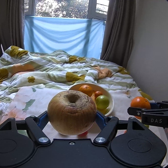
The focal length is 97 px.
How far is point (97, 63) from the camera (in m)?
1.173
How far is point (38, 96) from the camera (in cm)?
39.3
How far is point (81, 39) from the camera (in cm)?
137.2
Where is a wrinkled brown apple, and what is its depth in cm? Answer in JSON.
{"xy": [71, 112], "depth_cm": 10.6}
